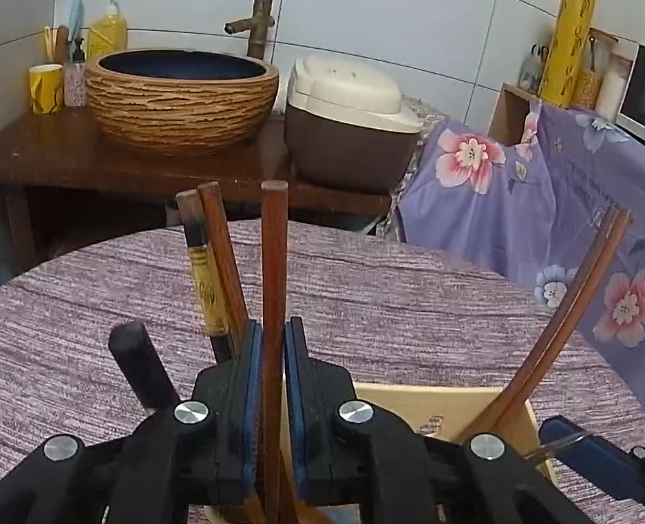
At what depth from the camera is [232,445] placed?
78mm

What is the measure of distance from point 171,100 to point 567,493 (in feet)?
2.35

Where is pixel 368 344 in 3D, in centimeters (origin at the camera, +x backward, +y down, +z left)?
(-41.7, 8.3, -4.7)

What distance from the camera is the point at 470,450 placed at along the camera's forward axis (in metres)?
0.07

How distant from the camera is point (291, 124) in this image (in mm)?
662

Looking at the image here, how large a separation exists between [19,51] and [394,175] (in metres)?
0.84

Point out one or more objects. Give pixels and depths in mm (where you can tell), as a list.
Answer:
- reddish-brown wooden chopstick (273, 284)
- cream plastic utensil caddy (438, 412): 191 mm

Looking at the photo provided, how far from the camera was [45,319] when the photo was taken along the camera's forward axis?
1.105ft

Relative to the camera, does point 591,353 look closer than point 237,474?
No

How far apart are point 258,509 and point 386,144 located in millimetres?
603

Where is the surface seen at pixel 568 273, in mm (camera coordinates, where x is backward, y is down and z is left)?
(-847, 37, -561)

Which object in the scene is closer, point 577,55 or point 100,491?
point 100,491

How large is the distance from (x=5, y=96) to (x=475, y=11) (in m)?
1.21

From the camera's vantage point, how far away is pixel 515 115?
110.6 cm

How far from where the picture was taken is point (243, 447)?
0.258ft

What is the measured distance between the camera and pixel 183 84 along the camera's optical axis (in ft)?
1.92

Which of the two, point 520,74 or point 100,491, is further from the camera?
point 520,74

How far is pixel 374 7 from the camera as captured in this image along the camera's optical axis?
0.94 m
